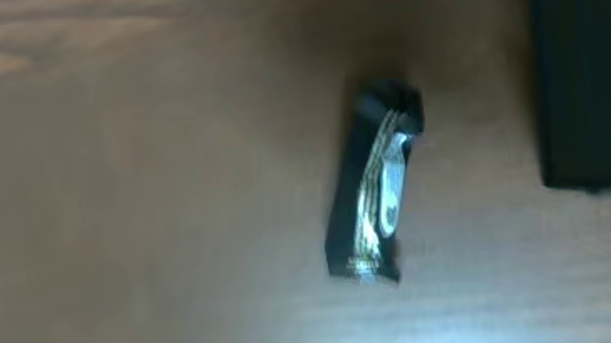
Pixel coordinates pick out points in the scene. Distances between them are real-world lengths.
Report the point-to-point distance between the spot at (399, 156) and the spot at (173, 148). Reply in plain English.
Answer: A string stretched from the spot at (399, 156) to the spot at (173, 148) would measure 10.3 cm.
Determine whether the spot at (379, 159) or the spot at (173, 148) is closer to the camera. Reply in plain English.
Answer: Looking at the spot at (379, 159) and the spot at (173, 148), the camera sits closer to the spot at (379, 159).
The spot at (442, 42) is it farther from camera than the spot at (34, 188)? (Y/N)
Answer: N
i need the depth for the spot at (243, 298)
Reply in plain English.
Answer: From the viewpoint of this photo, the spot at (243, 298) is 24.3 cm away.
Measure the straight-line distance from the spot at (34, 188) to the spot at (442, 42). Reply in plain English.
Answer: Between the spot at (34, 188) and the spot at (442, 42), the distance is 20.1 cm.
Tell me whether the spot at (109, 4) is closer to the camera than the spot at (399, 156). (Y/N)
Answer: N
Tell me the distance between the spot at (243, 298) and the spot at (379, 159). Reply in plain English.
Answer: Measured in 3D, the distance from the spot at (243, 298) to the spot at (379, 159) is 9.0 cm.
